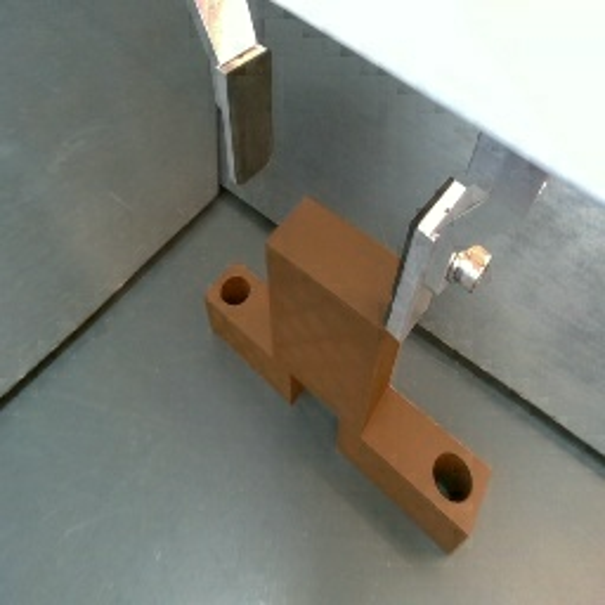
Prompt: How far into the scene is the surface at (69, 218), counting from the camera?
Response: 256 mm

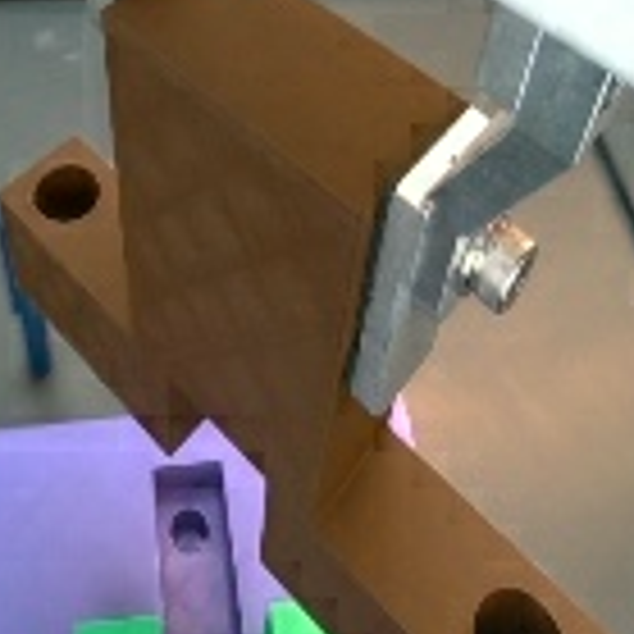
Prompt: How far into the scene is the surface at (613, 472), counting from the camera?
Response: 445 mm

